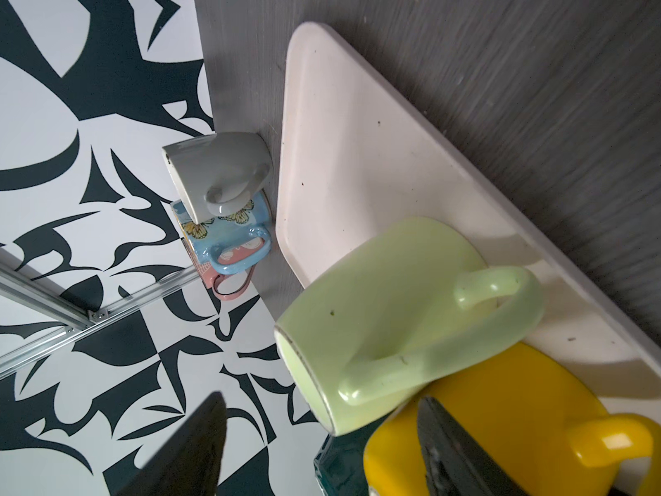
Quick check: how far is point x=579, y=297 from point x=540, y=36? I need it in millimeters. Roughly 95 mm
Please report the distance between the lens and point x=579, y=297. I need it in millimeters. Roughly 118 mm
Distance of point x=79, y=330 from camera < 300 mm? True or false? False
